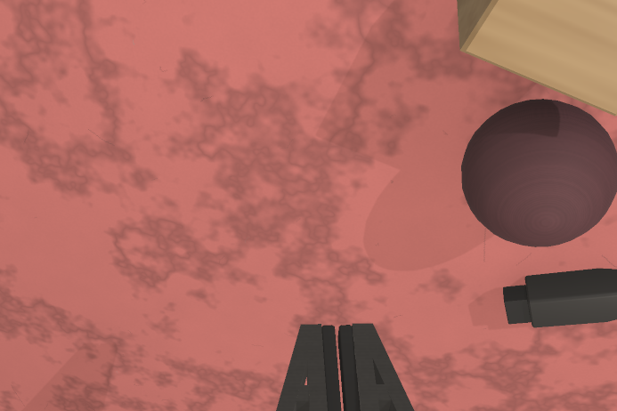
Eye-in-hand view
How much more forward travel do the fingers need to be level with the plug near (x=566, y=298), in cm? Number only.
8
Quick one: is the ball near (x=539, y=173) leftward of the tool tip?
Nope.
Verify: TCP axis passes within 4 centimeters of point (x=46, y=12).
Nope.
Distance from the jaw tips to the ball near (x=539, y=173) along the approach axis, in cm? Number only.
7
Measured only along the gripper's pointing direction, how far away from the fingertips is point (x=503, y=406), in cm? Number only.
8
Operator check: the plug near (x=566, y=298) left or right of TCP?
right
